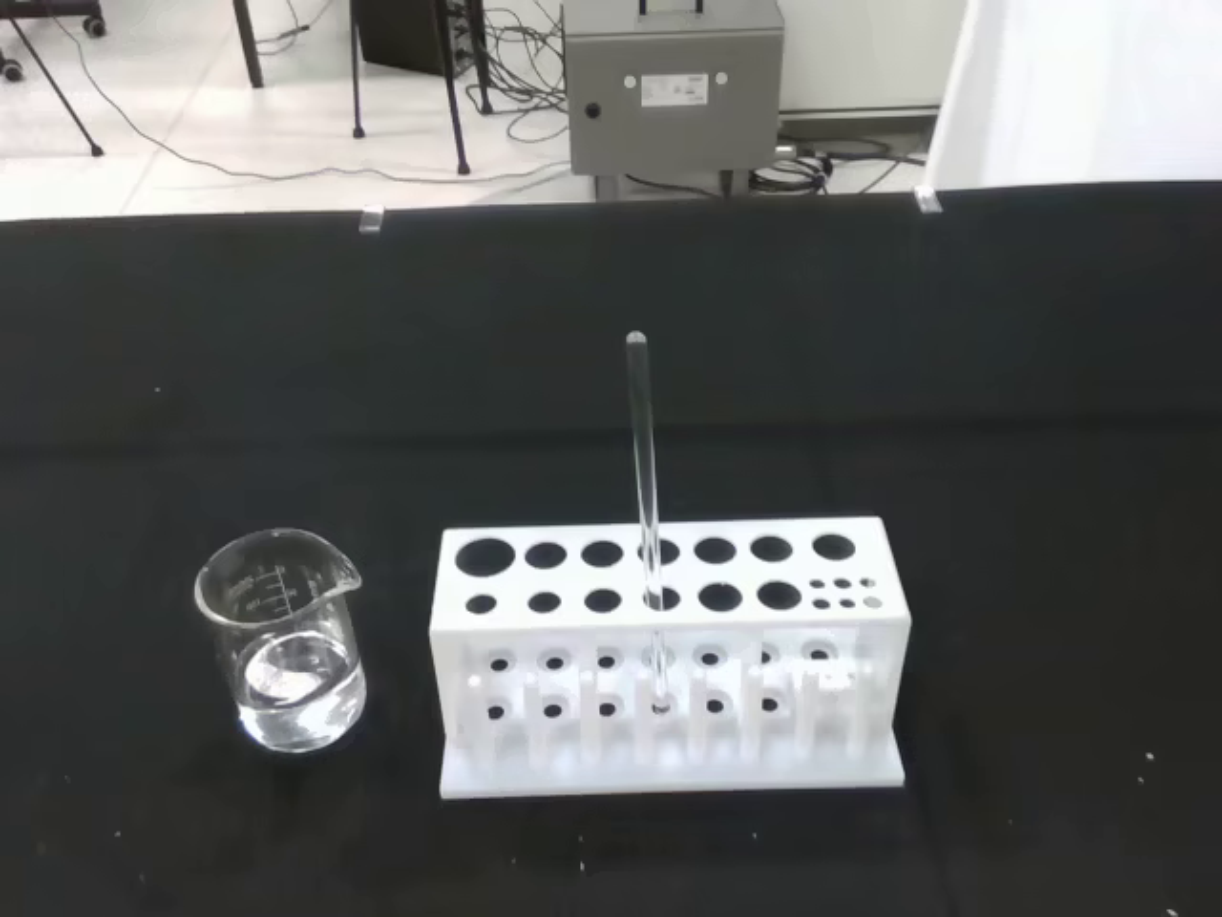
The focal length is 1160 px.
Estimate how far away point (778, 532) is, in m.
0.59
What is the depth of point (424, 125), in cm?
303.6
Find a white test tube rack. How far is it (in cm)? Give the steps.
Location: (787, 631)
Edges: (435, 663), (904, 651)
Size in the image = √((904 - 435)² + (663 - 651)²) = 469 px
Physical size ≈ 22.6 cm
Depth = focal length × physical size / size in the image = 1160 × 22.6 / 469 = 55.9 cm
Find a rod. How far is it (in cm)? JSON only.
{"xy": [638, 348], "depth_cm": 45.1}
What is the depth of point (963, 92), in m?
1.69
